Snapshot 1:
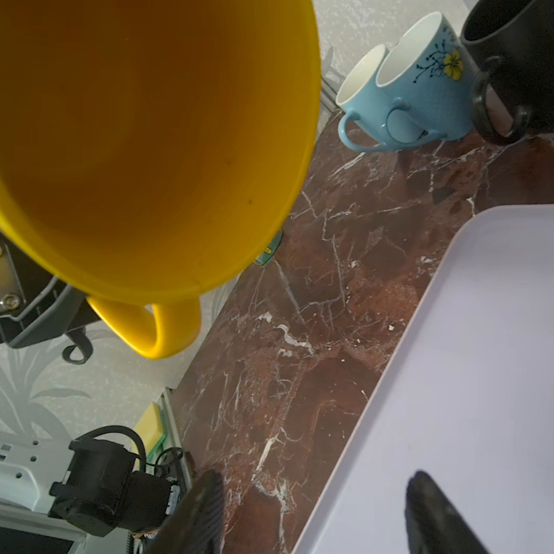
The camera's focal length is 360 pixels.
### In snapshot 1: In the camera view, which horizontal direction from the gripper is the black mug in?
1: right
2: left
1

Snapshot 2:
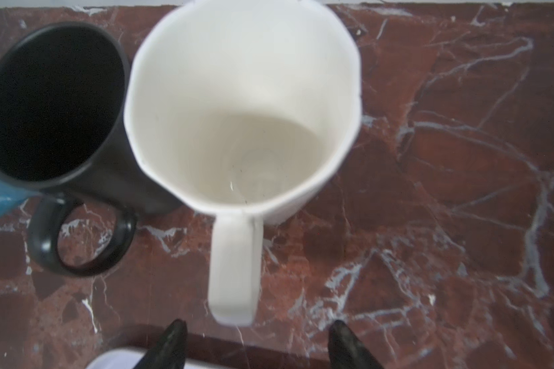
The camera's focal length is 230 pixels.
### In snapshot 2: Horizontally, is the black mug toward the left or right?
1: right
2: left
2

